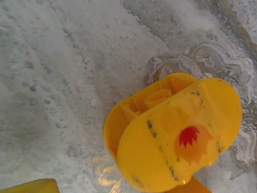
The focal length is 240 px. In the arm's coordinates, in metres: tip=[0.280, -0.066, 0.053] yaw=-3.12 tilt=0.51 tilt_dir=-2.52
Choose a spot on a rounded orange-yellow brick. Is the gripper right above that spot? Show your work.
Rounded orange-yellow brick: at (173, 131)
Spot straight below the gripper: (151, 180)
Error right in the image ≈ 0.009 m
Error up in the image ≈ 0.021 m
Image right, in the arm's axes = (cos(yaw), sin(yaw)) = (cos(-3.12), sin(-3.12)) = (-1.000, -0.022)
Image up, in the arm's axes = (-sin(yaw), cos(yaw)) = (0.022, -1.000)
Move = error right × image right + error up × image up = 0.009 × (-1.000, -0.022) + 0.021 × (0.022, -1.000) = (-0.009, -0.021) m
Goal = tip + move = (0.280, -0.066) + (-0.009, -0.021) = (0.271, -0.087) m
Distance to move = √((-0.009)² + (-0.021)²) = 0.023 m
Lined up (within 0.02 m)? 0.023 ≥ 0.02, so no
